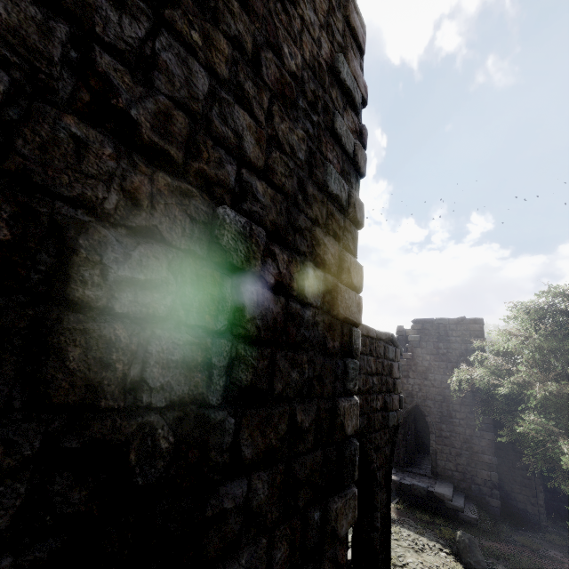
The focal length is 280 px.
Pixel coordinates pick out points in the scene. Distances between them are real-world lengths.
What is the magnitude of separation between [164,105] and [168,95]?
0.07 m

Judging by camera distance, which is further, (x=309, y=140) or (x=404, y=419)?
(x=404, y=419)

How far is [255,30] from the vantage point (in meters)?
2.32

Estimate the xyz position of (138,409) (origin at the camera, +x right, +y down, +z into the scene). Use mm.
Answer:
(-689, 589, 1341)

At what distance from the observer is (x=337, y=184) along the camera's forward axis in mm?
3234

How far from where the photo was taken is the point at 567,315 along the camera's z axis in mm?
11617

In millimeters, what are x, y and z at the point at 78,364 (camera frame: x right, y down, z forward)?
(-846, 327, 1169)

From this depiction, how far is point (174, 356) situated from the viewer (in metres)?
1.51

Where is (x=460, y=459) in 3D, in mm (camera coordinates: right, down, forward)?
(10448, 10343, 16844)

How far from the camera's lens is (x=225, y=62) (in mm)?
2008

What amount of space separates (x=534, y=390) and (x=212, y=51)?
13246mm

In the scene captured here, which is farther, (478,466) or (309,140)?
(478,466)

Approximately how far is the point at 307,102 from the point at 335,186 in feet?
2.88

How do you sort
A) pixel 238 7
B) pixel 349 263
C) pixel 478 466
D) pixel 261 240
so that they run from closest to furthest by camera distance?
pixel 261 240, pixel 238 7, pixel 349 263, pixel 478 466

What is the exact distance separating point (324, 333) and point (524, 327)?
15.6 m

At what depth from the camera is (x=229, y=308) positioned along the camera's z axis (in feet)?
6.07

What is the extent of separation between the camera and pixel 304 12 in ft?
9.97

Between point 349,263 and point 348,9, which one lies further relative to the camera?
point 348,9

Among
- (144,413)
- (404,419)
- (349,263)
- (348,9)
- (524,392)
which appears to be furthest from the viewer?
(404,419)

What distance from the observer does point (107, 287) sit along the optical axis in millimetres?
1278

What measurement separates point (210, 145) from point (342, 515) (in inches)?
132

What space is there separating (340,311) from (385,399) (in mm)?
5295

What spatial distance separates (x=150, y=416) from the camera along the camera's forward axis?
138 centimetres
